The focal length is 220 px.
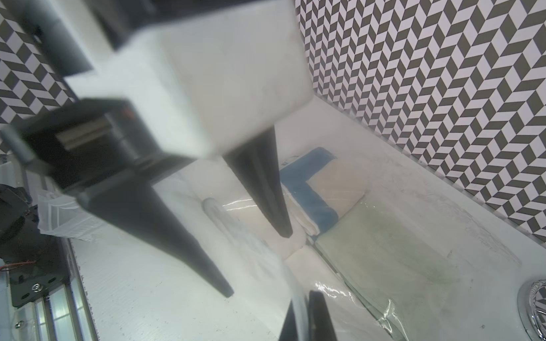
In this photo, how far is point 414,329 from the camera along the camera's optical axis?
0.340 m

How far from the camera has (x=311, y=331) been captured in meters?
0.067

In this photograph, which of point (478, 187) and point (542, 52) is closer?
point (542, 52)

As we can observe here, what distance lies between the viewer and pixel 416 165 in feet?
1.704

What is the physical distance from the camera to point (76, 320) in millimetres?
356

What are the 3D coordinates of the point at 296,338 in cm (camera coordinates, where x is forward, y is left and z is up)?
(6.6, -0.7, -4.7)

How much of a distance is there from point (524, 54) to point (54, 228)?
2.790 feet

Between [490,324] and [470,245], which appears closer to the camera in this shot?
[490,324]

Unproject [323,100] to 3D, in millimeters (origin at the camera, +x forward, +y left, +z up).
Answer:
(728, -171, 215)

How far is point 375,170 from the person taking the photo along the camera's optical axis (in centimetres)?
55.0

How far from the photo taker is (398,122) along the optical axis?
55.1 cm

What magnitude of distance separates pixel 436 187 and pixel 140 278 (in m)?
0.643

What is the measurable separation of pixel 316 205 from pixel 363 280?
0.157 m

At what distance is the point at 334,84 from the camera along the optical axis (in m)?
0.662

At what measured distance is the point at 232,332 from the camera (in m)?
0.343

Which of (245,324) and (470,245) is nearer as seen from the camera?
(245,324)

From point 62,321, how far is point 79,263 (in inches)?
3.23
